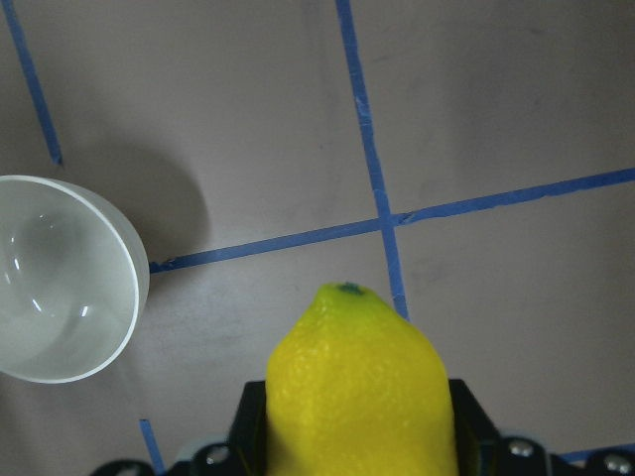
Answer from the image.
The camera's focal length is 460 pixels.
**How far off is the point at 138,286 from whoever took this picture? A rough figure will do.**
306 millimeters.

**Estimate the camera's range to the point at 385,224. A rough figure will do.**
361 millimeters.

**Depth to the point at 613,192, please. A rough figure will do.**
345 millimeters.

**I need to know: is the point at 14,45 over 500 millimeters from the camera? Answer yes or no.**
No.

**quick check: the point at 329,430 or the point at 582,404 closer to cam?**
The point at 329,430.

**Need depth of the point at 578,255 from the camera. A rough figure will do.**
358 millimeters.

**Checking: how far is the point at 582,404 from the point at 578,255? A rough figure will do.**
132 millimeters.

